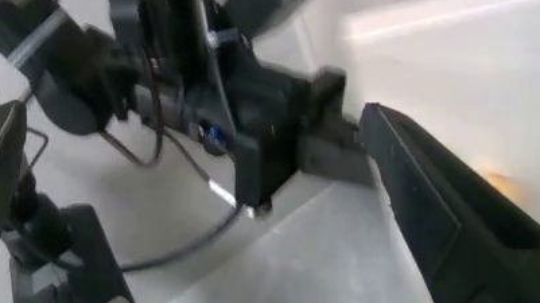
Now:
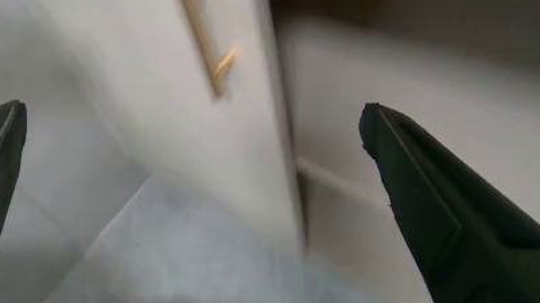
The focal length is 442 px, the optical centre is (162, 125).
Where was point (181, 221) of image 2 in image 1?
[376, 218]
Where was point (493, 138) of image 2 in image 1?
out of view
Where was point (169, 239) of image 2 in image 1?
[360, 232]
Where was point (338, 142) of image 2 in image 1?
out of view
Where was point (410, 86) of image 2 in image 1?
out of view
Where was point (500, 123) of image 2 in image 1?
out of view
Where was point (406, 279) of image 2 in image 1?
out of view
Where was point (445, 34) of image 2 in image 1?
out of view
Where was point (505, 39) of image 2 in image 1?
out of view
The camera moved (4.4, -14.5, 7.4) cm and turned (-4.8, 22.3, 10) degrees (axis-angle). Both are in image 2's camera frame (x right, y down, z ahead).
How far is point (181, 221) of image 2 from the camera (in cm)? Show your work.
In image 1: (376, 218)
Lens distortion: small
Corrected for the turn = (376, 218) rotated by (4.8, -22.3, -10) degrees = (197, 152)
Shift in y = 152 − 221 = -69 px
Pixels from centre = 152 − 125 = 27 px
Depth = (focal length × move down − pixels from centre × move ahead) / shift = (442 × (-14.5) − 27 × 7.4) / (-69) = (-6409 − 199.8) / (-69) = -6608.8 / (-69) = 95.8 cm
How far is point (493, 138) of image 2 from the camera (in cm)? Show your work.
In image 1: out of view, so can't triangulate
Depth ≈ 45.2 cm
